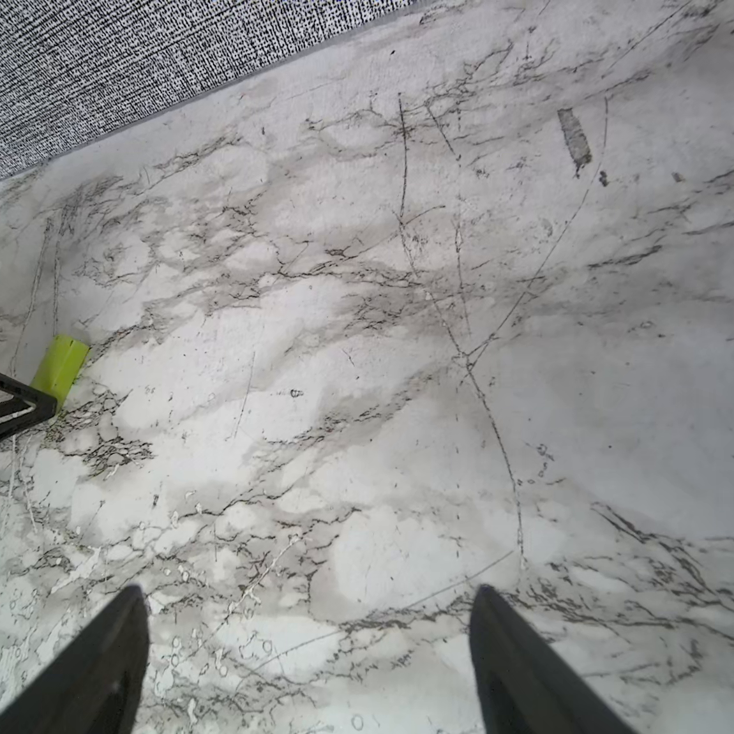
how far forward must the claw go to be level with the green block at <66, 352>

About 0.260 meters, forward only.

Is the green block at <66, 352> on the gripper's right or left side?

Looks like left.

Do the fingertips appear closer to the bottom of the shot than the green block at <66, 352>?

Yes.

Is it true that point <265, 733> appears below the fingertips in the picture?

Yes.

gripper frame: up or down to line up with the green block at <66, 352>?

Move the gripper down.

